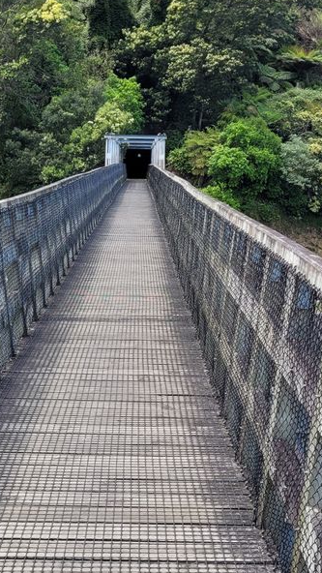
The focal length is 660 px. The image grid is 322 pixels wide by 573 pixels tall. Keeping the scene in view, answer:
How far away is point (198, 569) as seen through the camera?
2.90 metres

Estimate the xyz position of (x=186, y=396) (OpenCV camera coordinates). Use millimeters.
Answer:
(187, 824, 4947)

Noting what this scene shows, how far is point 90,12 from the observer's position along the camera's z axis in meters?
35.7

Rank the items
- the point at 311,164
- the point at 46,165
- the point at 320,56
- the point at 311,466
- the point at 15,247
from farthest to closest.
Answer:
the point at 320,56 → the point at 311,164 → the point at 46,165 → the point at 15,247 → the point at 311,466

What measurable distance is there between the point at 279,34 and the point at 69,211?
2932cm

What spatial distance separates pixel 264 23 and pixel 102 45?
9.04 meters

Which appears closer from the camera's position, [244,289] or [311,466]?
[311,466]

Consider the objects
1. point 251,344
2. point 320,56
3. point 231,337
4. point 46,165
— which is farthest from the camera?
point 320,56

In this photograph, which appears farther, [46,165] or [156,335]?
[46,165]

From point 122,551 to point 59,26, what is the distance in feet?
68.4

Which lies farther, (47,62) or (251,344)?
(47,62)

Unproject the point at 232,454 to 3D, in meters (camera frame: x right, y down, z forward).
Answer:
(0.43, 1.02, 3.99)

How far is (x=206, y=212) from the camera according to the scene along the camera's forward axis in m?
5.85

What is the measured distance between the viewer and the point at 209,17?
3103 centimetres

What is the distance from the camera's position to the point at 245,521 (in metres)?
3.29

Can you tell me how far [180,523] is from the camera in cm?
327

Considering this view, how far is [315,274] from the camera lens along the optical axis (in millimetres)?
2426

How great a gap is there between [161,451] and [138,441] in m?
0.19

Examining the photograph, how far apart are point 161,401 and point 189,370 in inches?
28.8

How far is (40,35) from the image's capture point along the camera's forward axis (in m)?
21.3

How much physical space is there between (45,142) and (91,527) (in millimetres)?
20037

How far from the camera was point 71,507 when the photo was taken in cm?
336

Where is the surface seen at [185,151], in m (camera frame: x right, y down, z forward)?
(1.07, -6.06, 30.32)
